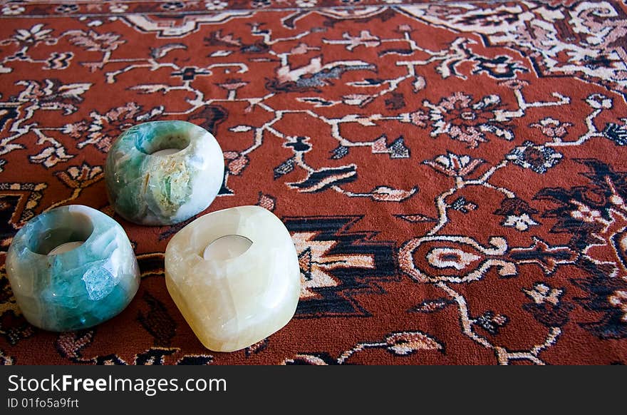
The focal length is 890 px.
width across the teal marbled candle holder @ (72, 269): 9.7 centimeters.
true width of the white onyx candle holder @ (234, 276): 9.9 centimeters.
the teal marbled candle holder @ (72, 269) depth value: 65.2 centimeters.
